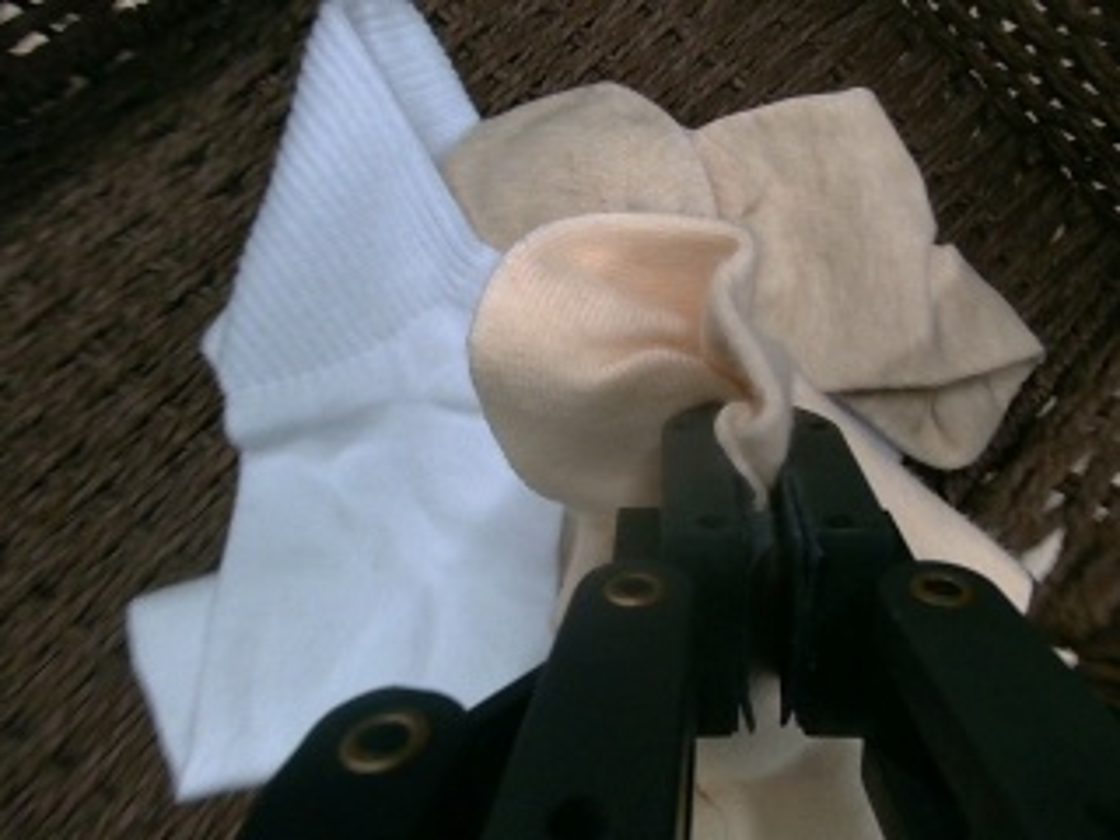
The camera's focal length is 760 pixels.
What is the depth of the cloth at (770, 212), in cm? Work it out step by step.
Actual span: about 15.4 cm
Endpoints: (545, 98), (1041, 350)
Apparent span = sqrt((1041 - 545)^2 + (350 - 98)^2) = 556 px
Distance = focal length * actual span / apparent span = 760 * 15.4 / 556 = 21.1 cm
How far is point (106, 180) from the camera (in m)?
0.188
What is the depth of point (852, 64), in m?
0.245
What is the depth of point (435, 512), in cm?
18.8
